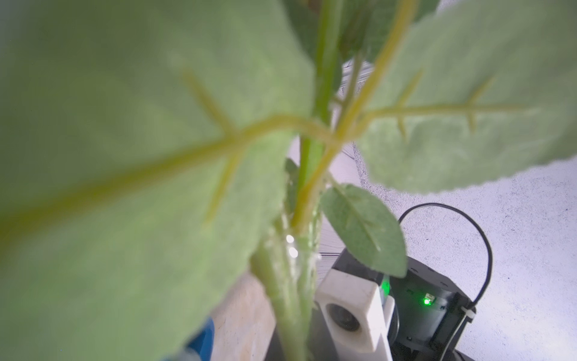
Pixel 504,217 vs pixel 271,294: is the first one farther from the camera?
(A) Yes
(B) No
(A) Yes
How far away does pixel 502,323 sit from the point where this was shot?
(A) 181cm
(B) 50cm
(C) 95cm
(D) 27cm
(B) 50cm
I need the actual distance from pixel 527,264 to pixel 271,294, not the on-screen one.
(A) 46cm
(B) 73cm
(B) 73cm
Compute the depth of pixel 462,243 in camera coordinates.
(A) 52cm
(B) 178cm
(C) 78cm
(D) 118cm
(A) 52cm
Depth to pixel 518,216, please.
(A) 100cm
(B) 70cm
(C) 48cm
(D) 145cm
(C) 48cm
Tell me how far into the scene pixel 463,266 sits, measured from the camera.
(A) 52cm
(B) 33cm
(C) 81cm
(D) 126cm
(A) 52cm
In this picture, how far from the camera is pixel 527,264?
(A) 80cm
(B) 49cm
(B) 49cm
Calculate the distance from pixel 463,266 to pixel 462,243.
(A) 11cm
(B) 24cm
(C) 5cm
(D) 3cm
(C) 5cm
